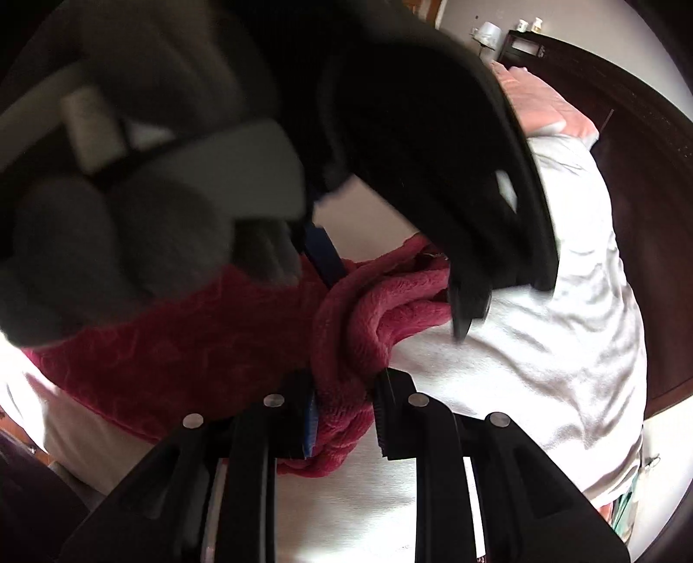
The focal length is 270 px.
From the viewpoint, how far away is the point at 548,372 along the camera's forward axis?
27.5 centimetres

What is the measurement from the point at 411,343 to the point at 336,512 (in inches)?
7.74

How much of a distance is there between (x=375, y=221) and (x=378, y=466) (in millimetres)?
289

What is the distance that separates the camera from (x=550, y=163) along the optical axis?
1.470 ft

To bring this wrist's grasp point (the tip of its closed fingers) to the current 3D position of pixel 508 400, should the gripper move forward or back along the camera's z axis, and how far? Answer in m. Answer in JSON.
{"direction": "forward", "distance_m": 0.123}

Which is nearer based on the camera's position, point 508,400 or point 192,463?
point 192,463

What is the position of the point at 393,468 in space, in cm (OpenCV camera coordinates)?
(4.7, 17.5, 20.9)

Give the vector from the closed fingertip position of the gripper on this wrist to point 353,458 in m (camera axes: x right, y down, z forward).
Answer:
(0.007, 0.126, 0.084)

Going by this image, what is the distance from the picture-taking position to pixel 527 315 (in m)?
0.316

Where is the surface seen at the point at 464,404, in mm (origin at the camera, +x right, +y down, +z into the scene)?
(130, 129, 249)

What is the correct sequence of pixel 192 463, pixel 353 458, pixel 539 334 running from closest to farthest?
pixel 192 463 → pixel 353 458 → pixel 539 334

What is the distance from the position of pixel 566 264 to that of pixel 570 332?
0.476 ft

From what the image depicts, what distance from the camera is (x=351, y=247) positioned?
31.9cm

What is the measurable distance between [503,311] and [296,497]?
33.2cm

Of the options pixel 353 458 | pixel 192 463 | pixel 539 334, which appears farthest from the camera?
pixel 539 334

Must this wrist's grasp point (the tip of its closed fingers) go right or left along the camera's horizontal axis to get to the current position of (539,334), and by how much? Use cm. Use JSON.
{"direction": "right", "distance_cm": 27.9}

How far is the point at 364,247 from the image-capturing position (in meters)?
0.321

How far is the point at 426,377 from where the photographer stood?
260mm

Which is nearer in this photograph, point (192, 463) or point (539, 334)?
point (192, 463)

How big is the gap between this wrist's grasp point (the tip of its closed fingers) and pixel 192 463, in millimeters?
90

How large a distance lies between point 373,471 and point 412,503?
5.8 cm

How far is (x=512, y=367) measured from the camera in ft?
0.901

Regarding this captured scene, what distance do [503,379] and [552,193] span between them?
1.420 feet

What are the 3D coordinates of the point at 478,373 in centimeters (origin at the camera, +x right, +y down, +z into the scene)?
(15.4, 10.0, 26.8)

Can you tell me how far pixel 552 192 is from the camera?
42.4 centimetres

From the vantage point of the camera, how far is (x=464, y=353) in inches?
11.00
